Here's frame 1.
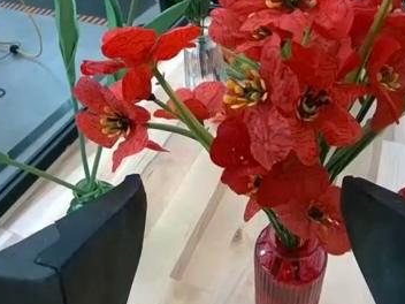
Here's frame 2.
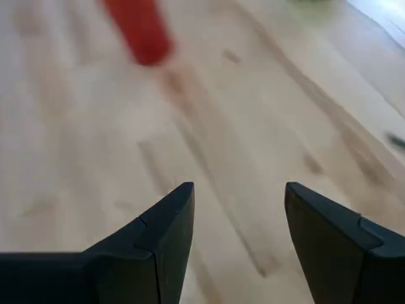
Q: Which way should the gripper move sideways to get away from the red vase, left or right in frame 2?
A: Right
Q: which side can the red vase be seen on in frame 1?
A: Right
